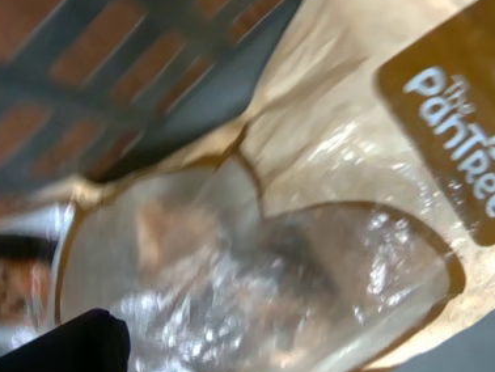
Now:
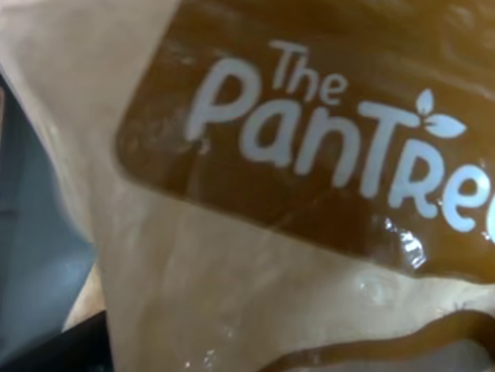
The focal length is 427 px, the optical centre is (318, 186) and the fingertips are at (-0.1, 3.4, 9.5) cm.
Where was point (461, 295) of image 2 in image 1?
[456, 230]
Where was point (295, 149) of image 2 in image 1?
[438, 123]
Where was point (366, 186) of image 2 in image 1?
[454, 155]
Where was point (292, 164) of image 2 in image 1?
[434, 127]
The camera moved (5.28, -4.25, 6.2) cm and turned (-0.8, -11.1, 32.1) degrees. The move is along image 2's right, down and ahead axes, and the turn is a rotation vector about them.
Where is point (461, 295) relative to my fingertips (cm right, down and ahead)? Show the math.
Match in image 1: (456, 230)
Lens distortion: small
With the camera's turn undone = (456, 230) rotated by (0.8, 11.1, -32.1) degrees = (551, 117)
Disparity in y = 117 - 295 = -178 px
Pixels from centre = 117 - 186 = -69 px
Depth = (focal length × move down - pixels from centre × move ahead) / disparity = (427 × (-4.25) - (-69) × 6.2) / (-178) = (-1814.75 - (-427.8)) / (-178) = -1386.95 / (-178) = 7.8 cm
Right of the camera = (x - centre x) × depth / focal length = (461 - 318) × 7.8 / 427 = 2.6 cm
Down from the camera = (y - centre y) × depth / focal length = (295 - 186) × 7.8 / 427 = 2.0 cm
From the fingertips = (right, down, depth) - fingertips = (2.6, 2.0, 7.8) - (-0.1, 3.4, 9.5) = (2.7, -1.4, -1.7) cm
Between the fingers? no
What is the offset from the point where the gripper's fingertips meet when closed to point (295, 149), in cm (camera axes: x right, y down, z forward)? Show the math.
Match in image 1: (438, 123)
Lens distortion: small
With the camera's turn undone = (438, 123) rotated by (0.8, 11.1, -32.1) degrees = (470, 31)
Disparity in x = 470 - 295 = 175 px
Pixels from centre = 470 - 318 = 152 px
Depth = (focal length × move right - pixels from centre × move ahead) / disparity = (427 × 5.28 - 152 × 6.2) / 175 = (2254.56 - 942.4) / 175 = 1312.16 / 175 = 7.5 cm
Right of the camera = (x - centre x) × depth / focal length = (295 - 318) × 7.5 / 427 = -0.4 cm
Down from the camera = (y - centre y) × depth / focal length = (149 - 186) × 7.5 / 427 = -0.6 cm
From the fingertips = (right, down, depth) - fingertips = (-0.4, -0.6, 7.5) - (-0.1, 3.4, 9.5) = (-0.3, -4.0, -2.0) cm
Between the fingers? no
